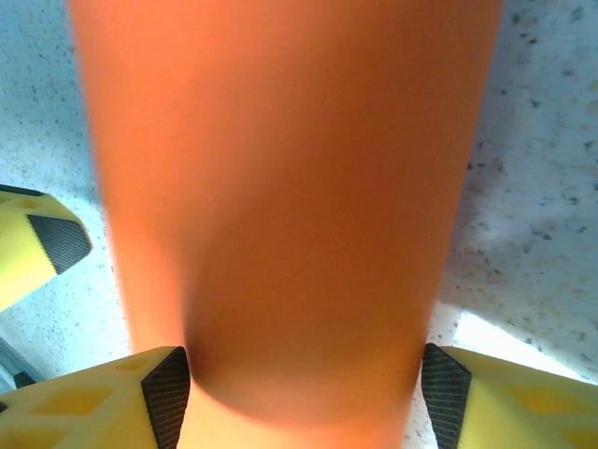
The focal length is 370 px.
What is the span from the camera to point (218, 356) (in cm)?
8.8

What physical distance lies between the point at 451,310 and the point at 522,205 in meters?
0.04

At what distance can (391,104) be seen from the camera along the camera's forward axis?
6.6cm

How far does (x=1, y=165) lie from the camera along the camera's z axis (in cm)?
30.5

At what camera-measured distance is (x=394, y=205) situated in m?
0.07

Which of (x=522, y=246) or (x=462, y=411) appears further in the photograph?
(x=522, y=246)

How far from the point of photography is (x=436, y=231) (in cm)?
8.4

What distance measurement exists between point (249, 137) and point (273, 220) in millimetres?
16

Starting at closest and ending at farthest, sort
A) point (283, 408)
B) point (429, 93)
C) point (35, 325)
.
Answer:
point (429, 93), point (283, 408), point (35, 325)

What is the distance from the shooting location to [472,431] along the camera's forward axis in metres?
0.07

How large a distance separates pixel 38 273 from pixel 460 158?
0.17 meters

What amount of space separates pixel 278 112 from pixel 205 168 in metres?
0.02

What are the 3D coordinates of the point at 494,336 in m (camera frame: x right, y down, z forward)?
(0.055, 0.031, 0.103)

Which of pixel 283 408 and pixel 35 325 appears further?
pixel 35 325

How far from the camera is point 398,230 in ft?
0.25

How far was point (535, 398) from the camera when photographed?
0.221ft

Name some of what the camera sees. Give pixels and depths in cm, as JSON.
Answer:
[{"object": "paper", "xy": [290, 187], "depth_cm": 7.0}]

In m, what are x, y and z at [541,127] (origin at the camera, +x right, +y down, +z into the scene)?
(0.056, -0.023, 0.084)
